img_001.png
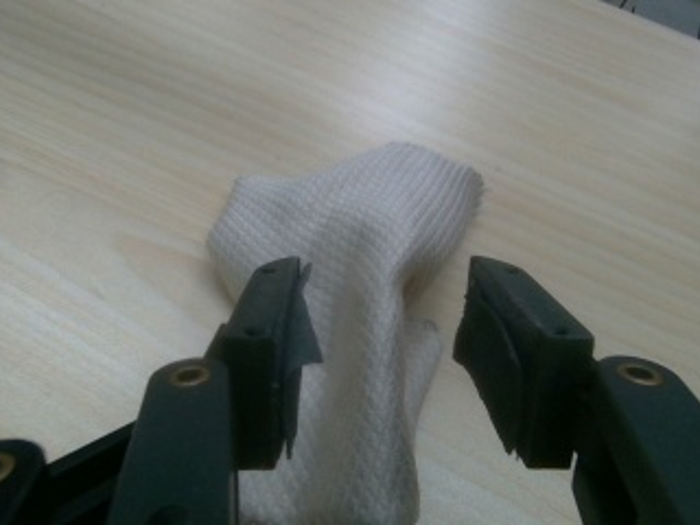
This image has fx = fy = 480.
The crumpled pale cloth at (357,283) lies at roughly 130 millimetres from the camera.
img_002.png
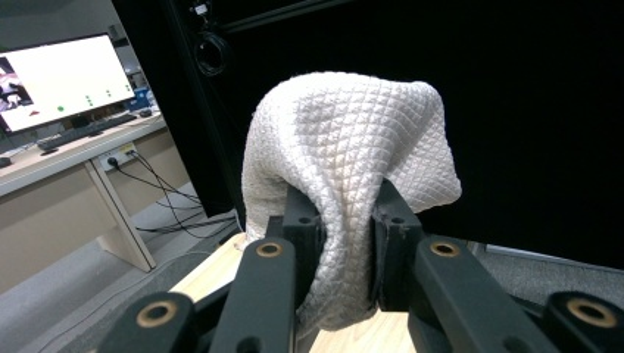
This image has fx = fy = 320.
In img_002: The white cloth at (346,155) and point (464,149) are 1050 millimetres apart.
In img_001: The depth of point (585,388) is 72 millimetres.
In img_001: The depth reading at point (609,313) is 189 millimetres.
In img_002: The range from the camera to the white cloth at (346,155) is 92 millimetres.
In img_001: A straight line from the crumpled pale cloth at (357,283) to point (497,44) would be 227 millimetres long.
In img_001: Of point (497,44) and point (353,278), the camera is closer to point (353,278).
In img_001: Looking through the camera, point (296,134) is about 208 millimetres away.
